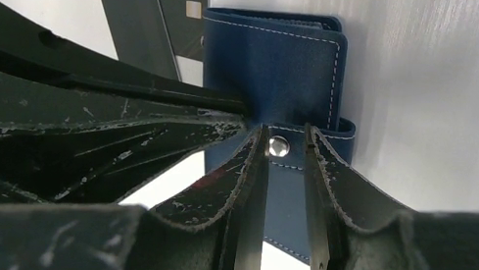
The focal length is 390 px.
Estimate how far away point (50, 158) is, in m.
0.141
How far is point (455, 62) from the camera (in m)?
0.135
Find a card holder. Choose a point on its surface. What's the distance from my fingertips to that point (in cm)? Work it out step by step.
Where the fingertips would meet: at (286, 135), depth ≈ 14.9 cm
Card holder: at (281, 60), depth ≈ 16.2 cm
Ahead = object depth - fingertip depth = 16.2 - 14.9 = 1.3 cm
Right of the fingertips ≈ -0.2 cm
Down from the fingertips ≈ -3.0 cm
Straight-line distance = √(ahead² + right² + down²) = √(1.3² + (-0.2)² + (-3.0)²) = 3.3 cm
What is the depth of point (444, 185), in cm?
14.7
